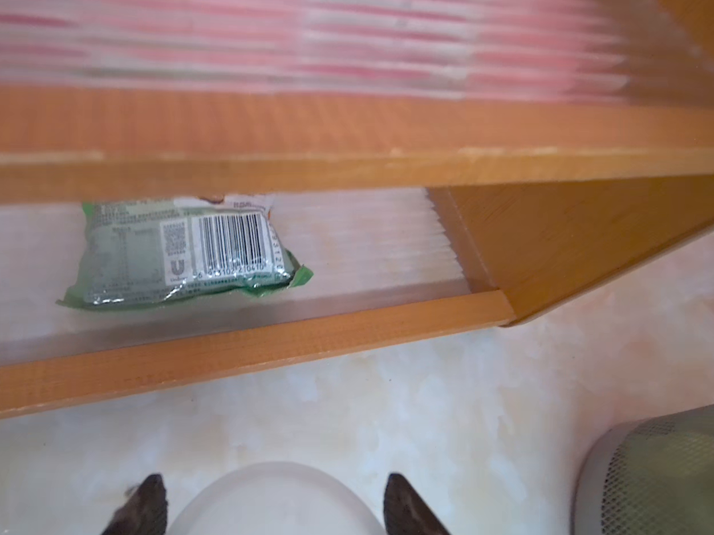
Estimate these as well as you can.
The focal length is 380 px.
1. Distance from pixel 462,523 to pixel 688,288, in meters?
0.300
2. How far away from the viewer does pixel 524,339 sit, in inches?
11.5
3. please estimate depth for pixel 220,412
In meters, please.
0.187
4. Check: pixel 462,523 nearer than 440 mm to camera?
Yes
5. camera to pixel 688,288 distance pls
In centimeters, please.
39.0
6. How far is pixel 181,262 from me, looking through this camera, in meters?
0.175
